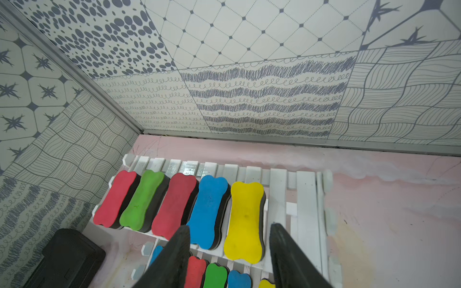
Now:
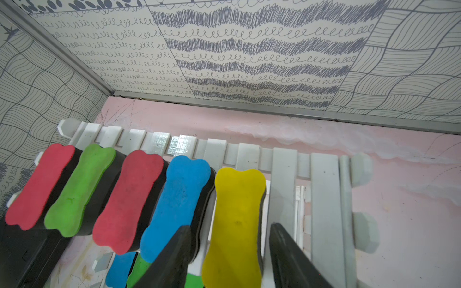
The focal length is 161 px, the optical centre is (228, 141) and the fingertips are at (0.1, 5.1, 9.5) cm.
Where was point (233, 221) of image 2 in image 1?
[243, 215]
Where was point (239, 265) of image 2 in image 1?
[247, 242]
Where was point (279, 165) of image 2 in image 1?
[275, 180]
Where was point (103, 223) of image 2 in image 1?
[159, 221]
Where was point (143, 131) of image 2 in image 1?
[179, 160]
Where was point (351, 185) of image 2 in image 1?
[323, 192]
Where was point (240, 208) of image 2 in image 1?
[247, 206]
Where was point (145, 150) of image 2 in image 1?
[183, 172]
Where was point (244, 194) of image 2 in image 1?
[250, 198]
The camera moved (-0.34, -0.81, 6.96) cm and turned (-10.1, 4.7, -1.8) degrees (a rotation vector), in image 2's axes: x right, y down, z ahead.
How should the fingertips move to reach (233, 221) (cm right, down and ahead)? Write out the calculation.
Match in image 1: (243, 215)
Lens distortion: small
Corrected for the turn = (243, 215) rotated by (10.1, -4.7, 1.8) degrees = (227, 183)
Disparity in y = 183 - 221 = -38 px
Pixels from centre = 183 - 141 = 42 px
Depth = (focal length * move down - pixels from centre * move ahead) / disparity = (161 * (-0.81) - 42 * 6.96) / (-38) = (-130.41 - 292.32) / (-38) = -422.73 / (-38) = 11.1 cm
Right of the camera ~ 0.3 cm
Down from the camera ~ 5.2 cm
Offset = (right, down, depth) - fingertips = (0.3, 5.2, 11.1) - (0.1, 5.1, 9.5) = (0.2, 0.1, 1.6) cm
Is that point where the fingertips would close? maybe
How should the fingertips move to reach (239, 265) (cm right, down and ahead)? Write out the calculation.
Match in image 1: (247, 242)
Lens distortion: small
Corrected for the turn = (247, 242) rotated by (10.1, -4.7, 1.8) degrees = (230, 206)
Disparity in y = 206 - 265 = -59 px
Pixels from centre = 206 - 141 = 65 px
Depth = (focal length * move down - pixels from centre * move ahead) / disparity = (161 * (-0.81) - 65 * 6.96) / (-59) = (-130.41 - 452.4) / (-59) = -582.81 / (-59) = 9.9 cm
Right of the camera ~ 0.7 cm
Down from the camera ~ 7.1 cm
Offset = (right, down, depth) - fingertips = (0.7, 7.1, 9.9) - (0.1, 5.1, 9.5) = (0.6, 2.0, 0.4) cm
Is that point where the fingertips would close? no
